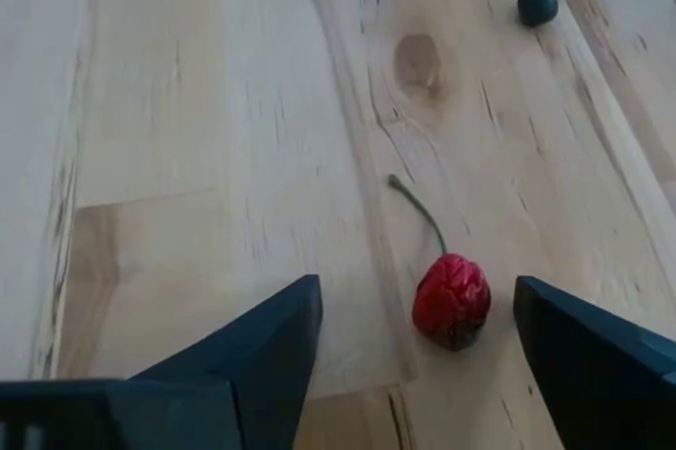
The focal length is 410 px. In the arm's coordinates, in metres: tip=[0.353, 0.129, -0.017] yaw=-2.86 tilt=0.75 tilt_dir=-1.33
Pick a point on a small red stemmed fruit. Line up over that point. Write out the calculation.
Small red stemmed fruit: at (454, 296)
Going straight down, the gripper lands at: (420, 294)
Gap right in the image ~ 0.006 m
Gap up in the image ~ -0.004 m
Image right, in the arm's axes = (cos(yaw), sin(yaw)) = (cos(-2.86), sin(-2.86)) = (-0.961, -0.278)
Image up, in the arm's axes = (-sin(yaw), cos(yaw)) = (0.278, -0.961)
Move = gap right * image right + gap up * image up = 0.006 * (-0.961, -0.278) + (-0.004) * (0.278, -0.961) = (-0.007, 0.002) m
New position = tip + move = (0.353, 0.129) + (-0.007, 0.002) = (0.346, 0.131) m
Length of the move = sqrt((-0.007)**2 + 0.002**2) = 0.007 m
Lined up to begin with (within 0.02 m)? 0.007 < 0.02, so yes
